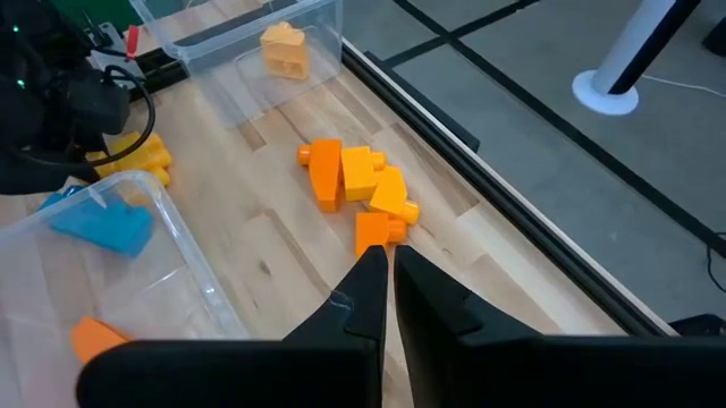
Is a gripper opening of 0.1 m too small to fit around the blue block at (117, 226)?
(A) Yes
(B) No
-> (B) No
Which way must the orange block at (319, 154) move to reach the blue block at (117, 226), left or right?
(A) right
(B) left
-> (B) left
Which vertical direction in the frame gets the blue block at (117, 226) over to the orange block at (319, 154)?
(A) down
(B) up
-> (B) up
